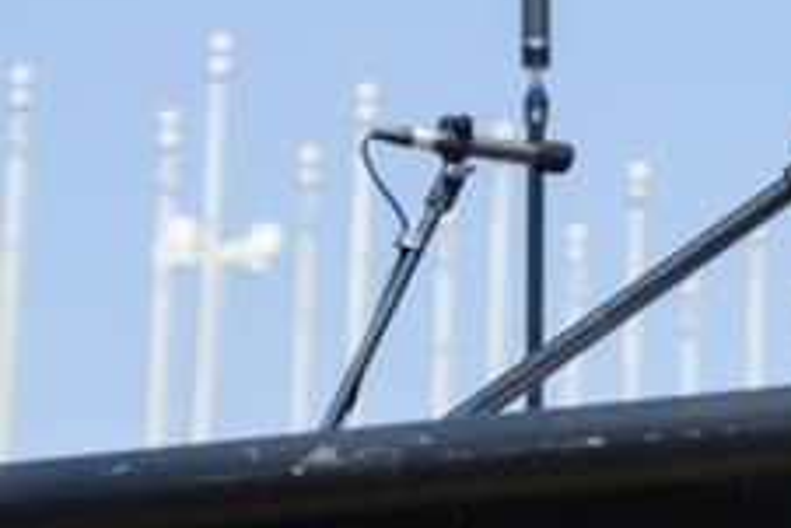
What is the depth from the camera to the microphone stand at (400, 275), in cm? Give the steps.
Opposite edges: (390, 126), (346, 427)
Real size parallel to the image plane ≈ 35.3 cm
Size in the image = sqrt((390 - 346)^2 + (427 - 126)^2) = 304 px
Focal length ≈ 8160 px
Distance = focal length * real size / size in the image = 8160 * 35.3 / 304 = 947.5 cm
